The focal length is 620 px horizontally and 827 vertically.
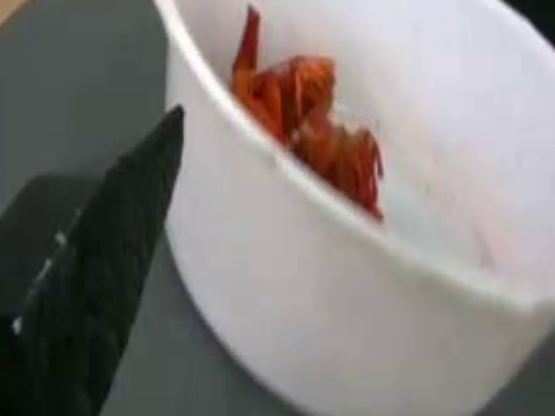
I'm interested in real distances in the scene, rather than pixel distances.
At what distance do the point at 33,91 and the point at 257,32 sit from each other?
110 millimetres

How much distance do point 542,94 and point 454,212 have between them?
0.07 meters

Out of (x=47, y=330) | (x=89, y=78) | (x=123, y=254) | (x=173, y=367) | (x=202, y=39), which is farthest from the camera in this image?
(x=89, y=78)

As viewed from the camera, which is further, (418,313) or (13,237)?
(418,313)

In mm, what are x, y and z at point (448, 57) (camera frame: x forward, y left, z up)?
(356, -103, 68)

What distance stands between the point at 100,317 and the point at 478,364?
154 mm

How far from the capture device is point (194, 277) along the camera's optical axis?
0.25 meters

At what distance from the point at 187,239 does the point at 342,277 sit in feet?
0.25

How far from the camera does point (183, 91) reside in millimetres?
217

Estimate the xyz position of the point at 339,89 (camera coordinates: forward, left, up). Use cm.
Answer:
(37.9, -3.9, 5.6)

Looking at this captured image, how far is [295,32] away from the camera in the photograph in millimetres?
359

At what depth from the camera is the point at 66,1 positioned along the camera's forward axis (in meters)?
0.37

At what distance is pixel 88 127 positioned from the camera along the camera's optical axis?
12.32 inches

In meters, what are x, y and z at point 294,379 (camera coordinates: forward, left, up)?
(0.237, -0.007, -0.048)

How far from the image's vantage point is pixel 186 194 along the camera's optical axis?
0.24 m

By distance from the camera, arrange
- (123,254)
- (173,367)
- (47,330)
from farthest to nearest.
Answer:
(173,367) > (123,254) > (47,330)

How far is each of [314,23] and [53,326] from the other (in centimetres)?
29.5

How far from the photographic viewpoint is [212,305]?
9.68 inches

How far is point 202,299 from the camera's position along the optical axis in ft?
0.83

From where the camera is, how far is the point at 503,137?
1.092 feet

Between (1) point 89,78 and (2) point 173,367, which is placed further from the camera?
(1) point 89,78

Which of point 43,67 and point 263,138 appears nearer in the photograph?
point 263,138
